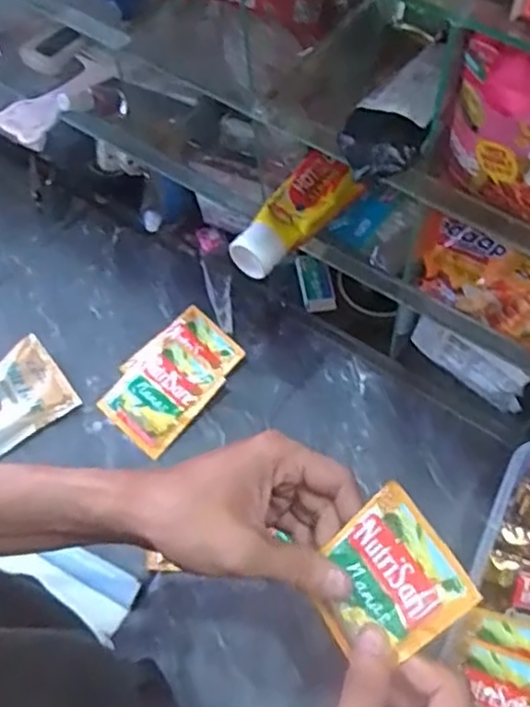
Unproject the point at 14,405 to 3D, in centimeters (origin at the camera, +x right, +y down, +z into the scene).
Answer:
(-20.8, 3.9, 60.3)

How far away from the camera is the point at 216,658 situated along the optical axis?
0.52 meters

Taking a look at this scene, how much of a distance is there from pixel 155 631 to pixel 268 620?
0.08 m

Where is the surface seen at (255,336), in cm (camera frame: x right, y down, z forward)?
(-0.6, -1.8, 63.9)

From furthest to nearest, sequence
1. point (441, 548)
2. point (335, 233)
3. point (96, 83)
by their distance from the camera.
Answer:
point (96, 83)
point (335, 233)
point (441, 548)

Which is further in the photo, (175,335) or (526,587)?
(175,335)

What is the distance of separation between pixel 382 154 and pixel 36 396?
1.267 ft

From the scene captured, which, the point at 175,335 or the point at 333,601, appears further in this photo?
the point at 175,335

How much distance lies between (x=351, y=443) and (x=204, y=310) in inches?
7.30

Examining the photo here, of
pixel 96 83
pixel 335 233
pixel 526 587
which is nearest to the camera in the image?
pixel 526 587

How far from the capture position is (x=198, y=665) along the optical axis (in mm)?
519

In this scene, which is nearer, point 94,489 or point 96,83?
point 94,489

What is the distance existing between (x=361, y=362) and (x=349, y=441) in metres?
0.07

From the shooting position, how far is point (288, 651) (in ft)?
1.70

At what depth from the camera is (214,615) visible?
53.0cm

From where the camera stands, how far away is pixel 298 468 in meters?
0.40

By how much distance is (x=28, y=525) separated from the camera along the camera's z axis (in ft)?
1.33

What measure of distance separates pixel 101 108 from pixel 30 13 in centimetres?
11.5

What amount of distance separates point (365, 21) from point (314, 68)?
6.7 cm

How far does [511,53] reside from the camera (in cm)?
29.0

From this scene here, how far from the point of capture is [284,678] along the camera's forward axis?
51.3 cm

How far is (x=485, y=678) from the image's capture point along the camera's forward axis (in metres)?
0.46

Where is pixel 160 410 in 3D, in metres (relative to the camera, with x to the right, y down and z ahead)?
(-0.086, 0.046, 0.596)
